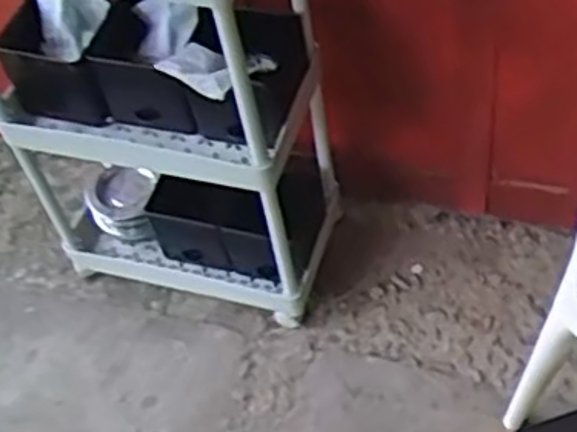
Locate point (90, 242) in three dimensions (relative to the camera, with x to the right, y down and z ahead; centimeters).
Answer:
(-28.2, 3.7, 133.9)

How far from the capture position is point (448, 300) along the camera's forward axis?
4.171 feet

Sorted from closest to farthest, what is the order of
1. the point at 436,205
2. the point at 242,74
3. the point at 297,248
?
1. the point at 242,74
2. the point at 297,248
3. the point at 436,205

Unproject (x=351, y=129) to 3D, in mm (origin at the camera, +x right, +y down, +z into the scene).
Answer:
(89, -121, 1293)

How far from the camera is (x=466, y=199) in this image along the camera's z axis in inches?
51.73

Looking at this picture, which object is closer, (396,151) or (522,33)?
(522,33)

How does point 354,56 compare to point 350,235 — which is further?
point 350,235

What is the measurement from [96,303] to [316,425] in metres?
0.380

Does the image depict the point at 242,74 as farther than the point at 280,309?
No

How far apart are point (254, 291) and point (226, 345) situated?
0.268 ft

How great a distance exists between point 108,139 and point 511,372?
58.8 cm

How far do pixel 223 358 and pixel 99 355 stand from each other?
170 mm

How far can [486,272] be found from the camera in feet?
4.228

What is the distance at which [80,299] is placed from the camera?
1.364m

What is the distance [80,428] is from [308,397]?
296 mm

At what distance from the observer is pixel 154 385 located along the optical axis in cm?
125.9

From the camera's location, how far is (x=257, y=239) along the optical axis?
123.3 cm

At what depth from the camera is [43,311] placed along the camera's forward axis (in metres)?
1.367

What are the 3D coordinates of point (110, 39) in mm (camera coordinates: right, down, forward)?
(-225, -224, 1172)

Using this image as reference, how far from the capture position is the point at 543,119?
3.751 feet

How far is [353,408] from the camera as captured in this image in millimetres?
1189

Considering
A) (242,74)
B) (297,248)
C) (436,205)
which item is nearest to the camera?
(242,74)

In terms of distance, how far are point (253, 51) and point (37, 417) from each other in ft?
1.899
